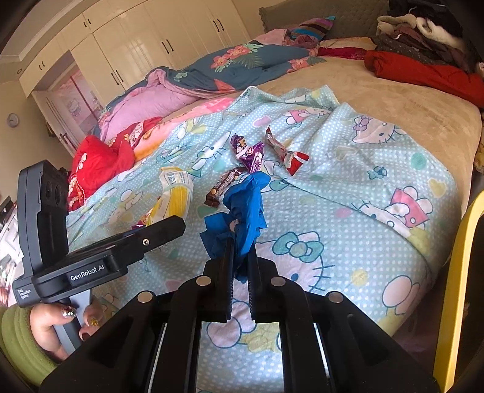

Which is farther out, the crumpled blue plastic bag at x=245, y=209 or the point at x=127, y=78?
point at x=127, y=78
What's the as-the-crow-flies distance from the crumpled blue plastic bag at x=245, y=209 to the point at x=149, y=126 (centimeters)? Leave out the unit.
59.1
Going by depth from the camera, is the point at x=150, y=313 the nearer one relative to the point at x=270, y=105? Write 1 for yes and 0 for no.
1
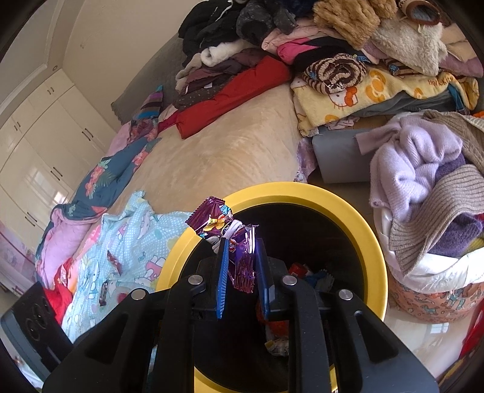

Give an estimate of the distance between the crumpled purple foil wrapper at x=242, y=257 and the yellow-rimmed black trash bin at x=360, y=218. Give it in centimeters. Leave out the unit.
11.6
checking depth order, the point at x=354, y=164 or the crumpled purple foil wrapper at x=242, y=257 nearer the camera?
crumpled purple foil wrapper at x=242, y=257
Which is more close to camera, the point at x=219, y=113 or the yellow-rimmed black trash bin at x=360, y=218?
yellow-rimmed black trash bin at x=360, y=218
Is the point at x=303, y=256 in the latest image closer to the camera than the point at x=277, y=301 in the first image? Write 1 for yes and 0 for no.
0
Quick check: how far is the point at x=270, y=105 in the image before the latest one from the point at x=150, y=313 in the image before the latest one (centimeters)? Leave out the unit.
40.9
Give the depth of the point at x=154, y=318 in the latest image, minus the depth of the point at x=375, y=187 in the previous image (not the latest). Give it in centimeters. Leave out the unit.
-10.3
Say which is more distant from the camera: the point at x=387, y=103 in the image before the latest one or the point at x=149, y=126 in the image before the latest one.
point at x=149, y=126 in the image before the latest one
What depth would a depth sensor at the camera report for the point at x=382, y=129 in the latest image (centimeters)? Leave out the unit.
36.9
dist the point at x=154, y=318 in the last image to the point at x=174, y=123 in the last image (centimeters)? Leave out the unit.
128.3
